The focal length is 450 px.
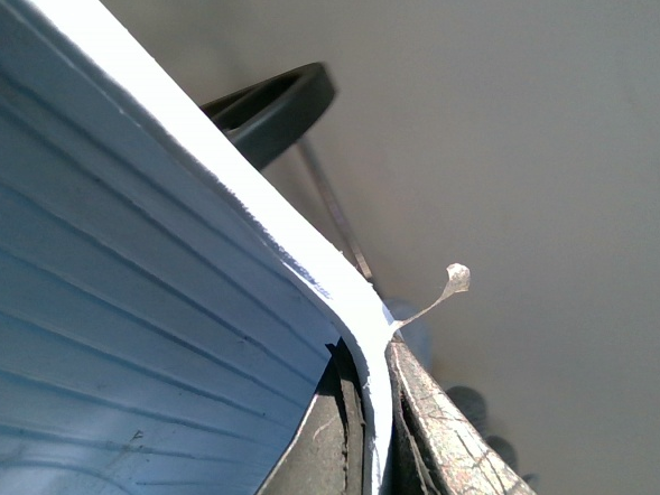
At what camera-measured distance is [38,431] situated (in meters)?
0.123

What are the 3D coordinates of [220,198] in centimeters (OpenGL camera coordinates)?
(-1.7, 0.8, -7.0)

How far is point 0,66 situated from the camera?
0.077m

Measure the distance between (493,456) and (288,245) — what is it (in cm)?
4.5

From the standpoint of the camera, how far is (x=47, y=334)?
10.9cm

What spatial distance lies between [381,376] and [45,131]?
3.13 inches

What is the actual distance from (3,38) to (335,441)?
0.082m

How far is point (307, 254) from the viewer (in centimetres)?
7.6

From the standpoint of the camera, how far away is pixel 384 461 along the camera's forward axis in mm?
77

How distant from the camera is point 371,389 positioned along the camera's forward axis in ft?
0.253

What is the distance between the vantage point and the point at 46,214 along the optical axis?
0.308 ft

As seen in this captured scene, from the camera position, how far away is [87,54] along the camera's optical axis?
66 millimetres

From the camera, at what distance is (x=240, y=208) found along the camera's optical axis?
7.0cm

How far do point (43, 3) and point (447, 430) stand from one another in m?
0.088

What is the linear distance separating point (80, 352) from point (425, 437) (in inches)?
3.61

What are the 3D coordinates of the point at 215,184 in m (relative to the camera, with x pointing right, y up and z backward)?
(-0.018, 0.010, -0.069)

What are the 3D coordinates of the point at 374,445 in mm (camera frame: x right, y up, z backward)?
(8, -33, -75)
